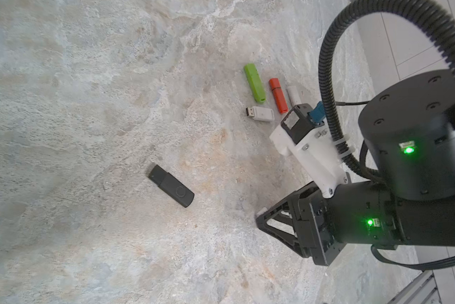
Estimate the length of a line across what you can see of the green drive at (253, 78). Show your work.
Physical size ~ 5.9 cm
Endpoints: (248, 64), (262, 103)
Size in the image = sqrt((262 - 248)**2 + (103 - 64)**2) = 41 px
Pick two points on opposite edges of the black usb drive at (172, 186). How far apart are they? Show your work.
Physical size ~ 5.4 cm
Endpoints: (151, 169), (191, 202)
Size in the image = sqrt((191 - 151)**2 + (202 - 169)**2) = 52 px
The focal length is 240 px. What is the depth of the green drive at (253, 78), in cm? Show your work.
Distance from the camera = focal length * physical size / size in the image = 240 * 5.9 / 41 = 34.5 cm
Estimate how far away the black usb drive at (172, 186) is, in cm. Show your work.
Distance from the camera = focal length * physical size / size in the image = 240 * 5.4 / 52 = 24.9 cm
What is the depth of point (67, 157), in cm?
20.7
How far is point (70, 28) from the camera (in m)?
0.228
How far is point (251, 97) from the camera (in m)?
0.354
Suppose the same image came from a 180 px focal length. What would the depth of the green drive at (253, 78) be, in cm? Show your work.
Distance from the camera = focal length * physical size / size in the image = 180 * 5.9 / 41 = 25.9 cm
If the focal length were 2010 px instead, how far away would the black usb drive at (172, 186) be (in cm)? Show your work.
Distance from the camera = focal length * physical size / size in the image = 2010 * 5.4 / 52 = 208.7 cm
